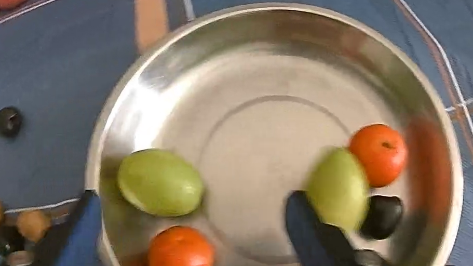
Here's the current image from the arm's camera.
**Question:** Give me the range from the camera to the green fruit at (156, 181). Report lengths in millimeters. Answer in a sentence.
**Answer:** The camera is separated from the green fruit at (156, 181) by 173 millimeters.

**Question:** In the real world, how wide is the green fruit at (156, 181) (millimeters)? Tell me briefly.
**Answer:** For the green fruit at (156, 181), the width is 51 millimeters.

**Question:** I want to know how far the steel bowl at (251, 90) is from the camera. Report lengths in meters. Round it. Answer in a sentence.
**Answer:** The steel bowl at (251, 90) lies at roughly 0.22 meters from the camera.

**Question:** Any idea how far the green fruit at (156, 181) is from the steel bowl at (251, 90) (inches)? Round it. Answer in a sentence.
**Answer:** The actual distance between the green fruit at (156, 181) and the steel bowl at (251, 90) is close to 4 inches.

